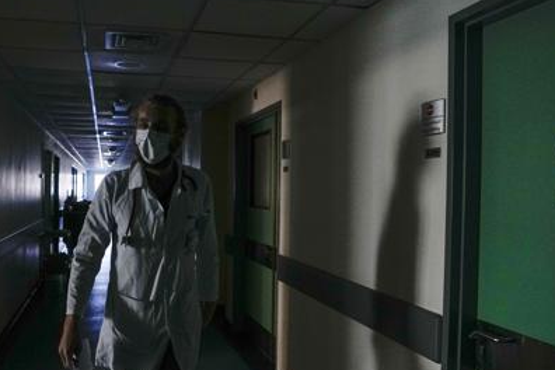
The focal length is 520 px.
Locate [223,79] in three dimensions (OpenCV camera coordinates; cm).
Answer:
(-48, -91, 448)

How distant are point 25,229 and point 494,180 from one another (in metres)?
5.52

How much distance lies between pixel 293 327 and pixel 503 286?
6.66 feet

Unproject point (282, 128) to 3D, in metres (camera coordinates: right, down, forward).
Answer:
(0.02, -0.44, 4.15)

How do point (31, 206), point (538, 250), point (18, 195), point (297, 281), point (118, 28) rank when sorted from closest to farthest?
point (538, 250)
point (118, 28)
point (297, 281)
point (18, 195)
point (31, 206)

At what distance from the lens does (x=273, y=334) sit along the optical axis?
4183mm

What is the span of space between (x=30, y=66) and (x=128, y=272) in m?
2.64

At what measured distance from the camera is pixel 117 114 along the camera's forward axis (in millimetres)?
6159

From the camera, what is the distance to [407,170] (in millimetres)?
2411

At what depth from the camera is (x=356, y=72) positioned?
9.62 ft

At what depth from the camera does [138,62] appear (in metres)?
3.81

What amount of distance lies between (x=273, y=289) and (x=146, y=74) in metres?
2.06

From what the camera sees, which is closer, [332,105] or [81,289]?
[81,289]

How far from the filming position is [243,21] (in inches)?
116

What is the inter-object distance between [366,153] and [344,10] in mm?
767

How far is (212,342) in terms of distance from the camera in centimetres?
504

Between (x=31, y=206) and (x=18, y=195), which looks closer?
(x=18, y=195)

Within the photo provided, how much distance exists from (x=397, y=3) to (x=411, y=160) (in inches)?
30.0

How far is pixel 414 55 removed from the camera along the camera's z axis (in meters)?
2.40

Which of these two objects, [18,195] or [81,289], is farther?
[18,195]

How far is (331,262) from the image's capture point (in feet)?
10.4

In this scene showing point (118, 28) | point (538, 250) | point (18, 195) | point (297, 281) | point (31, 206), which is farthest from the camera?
point (31, 206)

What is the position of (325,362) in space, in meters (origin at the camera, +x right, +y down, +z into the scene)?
(0.29, 1.09, 3.21)
